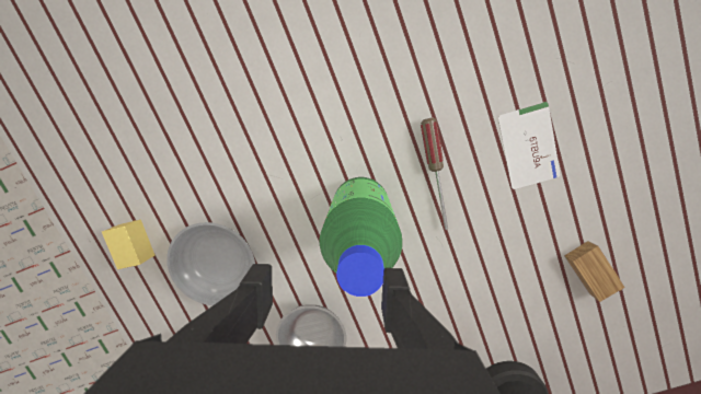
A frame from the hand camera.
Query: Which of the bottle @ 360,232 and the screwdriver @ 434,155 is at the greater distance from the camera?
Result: The screwdriver.
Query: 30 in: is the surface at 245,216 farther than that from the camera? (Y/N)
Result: N.
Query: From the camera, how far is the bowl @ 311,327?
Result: About 16.3 in.
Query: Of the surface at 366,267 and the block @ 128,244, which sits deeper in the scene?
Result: The block @ 128,244.
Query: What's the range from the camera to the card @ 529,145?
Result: About 14.2 in.
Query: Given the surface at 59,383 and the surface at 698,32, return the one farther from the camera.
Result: The surface at 59,383.
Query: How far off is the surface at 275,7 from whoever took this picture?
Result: About 13.3 in.
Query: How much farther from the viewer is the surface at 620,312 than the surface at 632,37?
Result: About 2.6 in.
